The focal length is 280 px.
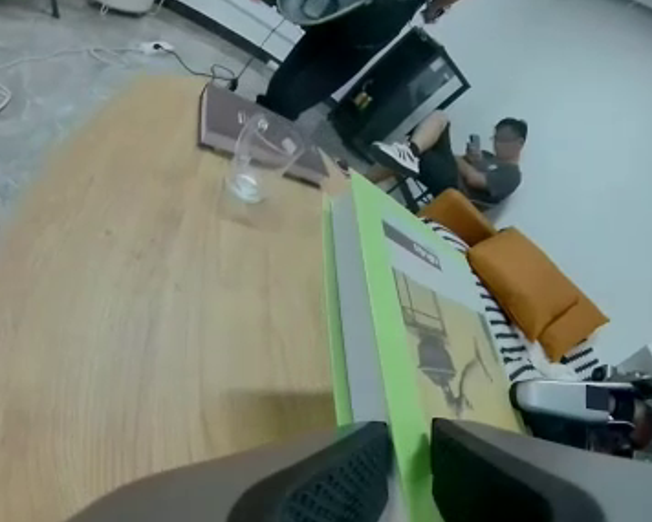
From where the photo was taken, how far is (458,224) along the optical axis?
1.356 meters

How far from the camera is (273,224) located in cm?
43.0

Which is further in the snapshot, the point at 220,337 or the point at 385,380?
the point at 220,337

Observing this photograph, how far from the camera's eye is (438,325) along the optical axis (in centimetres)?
13.2

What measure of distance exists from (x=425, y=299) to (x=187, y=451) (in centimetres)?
22.2

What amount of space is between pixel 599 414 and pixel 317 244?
1.415 feet

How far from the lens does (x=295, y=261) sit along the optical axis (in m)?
0.413

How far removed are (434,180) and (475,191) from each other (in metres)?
0.277

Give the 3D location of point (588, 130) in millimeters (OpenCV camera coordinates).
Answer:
(1678, -957, 1245)

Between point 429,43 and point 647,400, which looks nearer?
point 647,400

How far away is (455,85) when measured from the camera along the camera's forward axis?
6.198 ft

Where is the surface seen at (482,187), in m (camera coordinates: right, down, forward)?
(0.919, -0.469, 1.474)

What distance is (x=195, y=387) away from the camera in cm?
23.4

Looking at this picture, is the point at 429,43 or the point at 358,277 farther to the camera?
the point at 429,43

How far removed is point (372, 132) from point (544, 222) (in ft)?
5.059

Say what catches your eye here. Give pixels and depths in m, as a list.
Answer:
- book (412, 315): 0.126 m

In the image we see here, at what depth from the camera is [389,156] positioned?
124.7 cm

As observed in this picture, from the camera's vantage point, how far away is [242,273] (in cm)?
34.4
